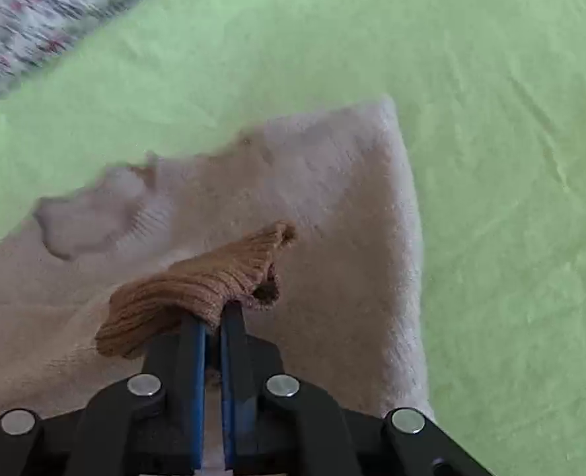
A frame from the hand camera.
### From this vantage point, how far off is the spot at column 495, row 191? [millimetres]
The depth is 173 millimetres.

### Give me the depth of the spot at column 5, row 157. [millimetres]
Depth: 423 millimetres.

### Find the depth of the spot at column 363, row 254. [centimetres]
Maybe 16.8 centimetres.

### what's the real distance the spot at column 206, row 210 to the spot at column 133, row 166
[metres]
My estimate is 0.109 metres.

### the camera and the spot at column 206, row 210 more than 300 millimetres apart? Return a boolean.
False

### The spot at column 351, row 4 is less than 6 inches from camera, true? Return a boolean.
False

